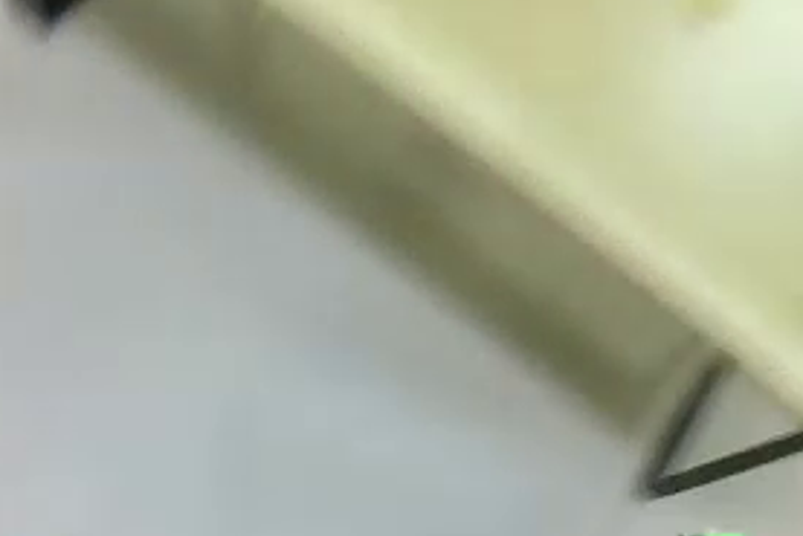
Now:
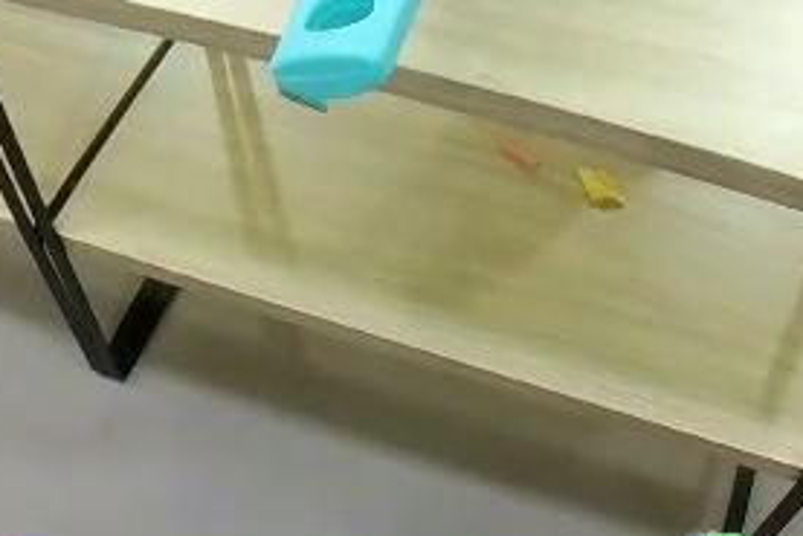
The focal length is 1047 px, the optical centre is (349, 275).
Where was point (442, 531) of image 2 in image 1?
[360, 322]
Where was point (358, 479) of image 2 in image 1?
[281, 229]
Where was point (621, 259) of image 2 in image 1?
[701, 82]
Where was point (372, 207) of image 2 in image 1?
out of view
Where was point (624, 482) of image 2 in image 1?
[580, 337]
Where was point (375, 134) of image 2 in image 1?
out of view
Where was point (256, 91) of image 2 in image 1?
out of view
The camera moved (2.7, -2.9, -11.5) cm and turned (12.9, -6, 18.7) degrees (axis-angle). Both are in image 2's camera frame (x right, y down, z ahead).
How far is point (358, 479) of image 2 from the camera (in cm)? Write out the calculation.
In image 1: (281, 229)
Lens distortion: small
With the camera's turn undone = (281, 229) rotated by (-12.9, 6, -18.7) degrees = (416, 470)
Disparity in x = 416 - 358 = 58 px
Pixels from centre = 416 - 349 = 67 px
Depth = (focal length × move right - pixels from centre × move ahead) / disparity = (1047 × 2.7 - 67 × (-11.5)) / 58 = (2826.9 - (-770.5)) / 58 = 3597.4 / 58 = 62.0 cm
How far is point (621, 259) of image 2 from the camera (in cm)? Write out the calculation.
In image 1: (701, 82)
Lens distortion: too large to triangulate
Depth by eye ≈ 50.5 cm
